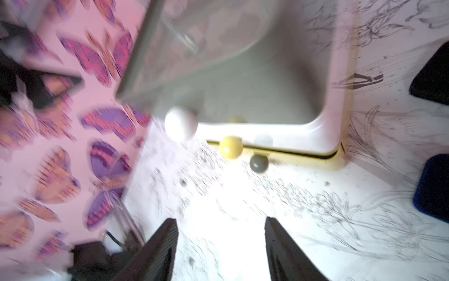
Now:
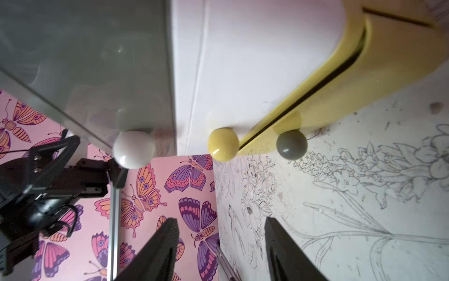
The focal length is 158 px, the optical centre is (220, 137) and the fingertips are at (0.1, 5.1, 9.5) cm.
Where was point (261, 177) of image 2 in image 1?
[210, 165]
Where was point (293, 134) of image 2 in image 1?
[264, 159]
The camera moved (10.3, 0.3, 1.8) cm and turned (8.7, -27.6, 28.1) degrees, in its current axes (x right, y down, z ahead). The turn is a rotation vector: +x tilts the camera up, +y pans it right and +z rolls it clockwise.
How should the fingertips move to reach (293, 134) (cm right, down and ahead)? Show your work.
In image 1: (264, 159)
Lens distortion: small
Without the rotation = (264, 159) rotated by (-8.7, 27.6, -28.1) degrees = (383, 140)
Shift in x = 383 - 293 = 90 px
Pixels from centre = 383 - 220 = 163 px
Depth = (focal length × move right - pixels from centre × move ahead) / shift = (158 × 10.3 - 163 × 1.8) / 90 = (1627.4 - 293.4) / 90 = 1334 / 90 = 14.8 cm
Right of the camera = (x - centre x) × depth / focal length = (293 - 220) × 14.8 / 158 = 6.8 cm
Down from the camera = (y - centre y) × depth / focal length = (134 - 137) × 14.8 / 158 = -0.3 cm
From the fingertips = (right, down, depth) - fingertips = (6.8, -0.3, 14.8) - (0.1, 5.1, 9.5) = (6.7, -5.4, 5.3) cm
If I closed now, would that point be between the fingertips? no
